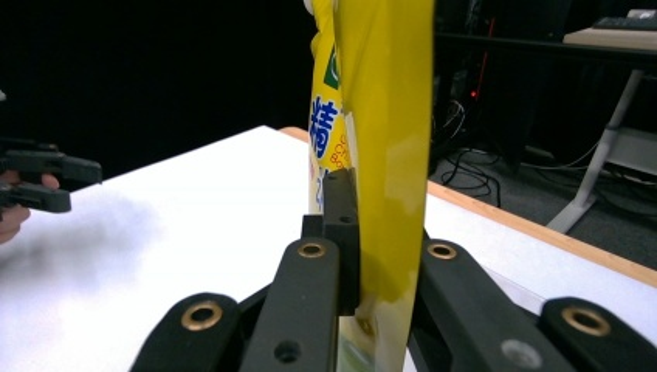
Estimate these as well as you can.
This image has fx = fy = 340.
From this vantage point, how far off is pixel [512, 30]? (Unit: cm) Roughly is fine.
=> It's roughly 150 centimeters from the lens.
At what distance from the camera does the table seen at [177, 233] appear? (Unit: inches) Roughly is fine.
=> 17 inches, roughly.
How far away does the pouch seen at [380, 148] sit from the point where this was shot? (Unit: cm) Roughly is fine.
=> It's about 6 centimeters away.
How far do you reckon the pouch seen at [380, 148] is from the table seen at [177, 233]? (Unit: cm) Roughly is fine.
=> It's about 43 centimeters.
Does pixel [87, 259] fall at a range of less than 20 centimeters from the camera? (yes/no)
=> no
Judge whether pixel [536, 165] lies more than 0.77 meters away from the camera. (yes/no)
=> yes
